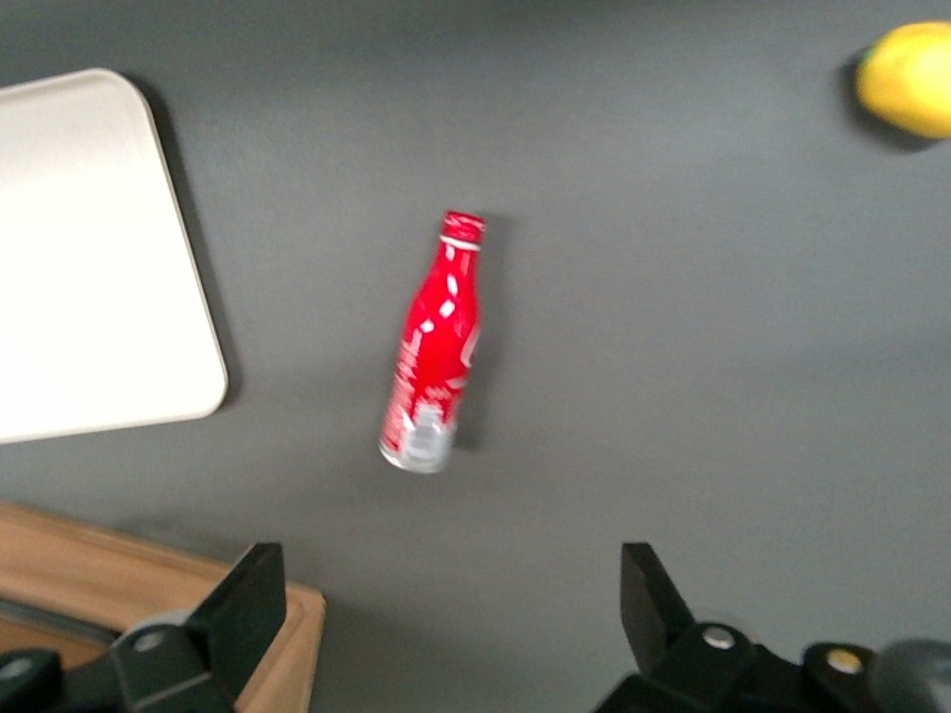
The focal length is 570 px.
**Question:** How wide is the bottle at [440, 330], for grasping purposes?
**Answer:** ~0.049 metres

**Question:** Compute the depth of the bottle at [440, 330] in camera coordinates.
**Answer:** ~0.382 metres

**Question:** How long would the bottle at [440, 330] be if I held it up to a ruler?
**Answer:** ~0.183 metres

